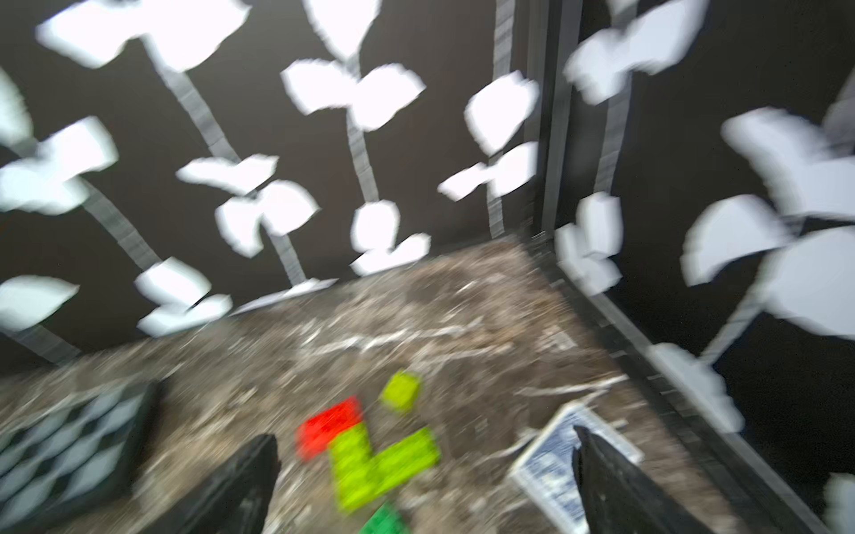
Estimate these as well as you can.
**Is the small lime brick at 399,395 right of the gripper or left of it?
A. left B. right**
A

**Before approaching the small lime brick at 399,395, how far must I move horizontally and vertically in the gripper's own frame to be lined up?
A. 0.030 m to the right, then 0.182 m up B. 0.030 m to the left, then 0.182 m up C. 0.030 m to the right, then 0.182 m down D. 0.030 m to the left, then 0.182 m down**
D

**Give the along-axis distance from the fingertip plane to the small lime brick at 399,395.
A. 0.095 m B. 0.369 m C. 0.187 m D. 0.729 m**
C

